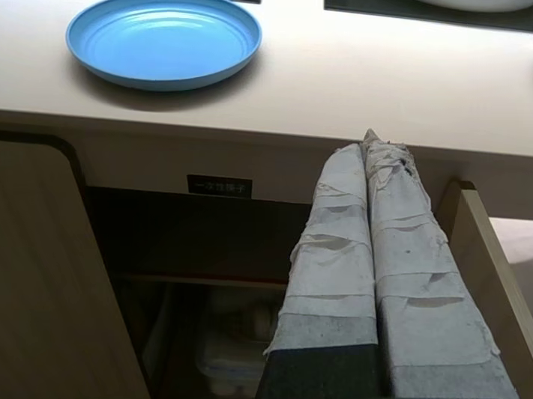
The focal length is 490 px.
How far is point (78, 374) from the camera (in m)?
0.823
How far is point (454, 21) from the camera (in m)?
0.667
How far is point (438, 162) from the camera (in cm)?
48.4
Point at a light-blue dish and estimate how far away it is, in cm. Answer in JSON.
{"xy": [158, 40], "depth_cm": 54.2}
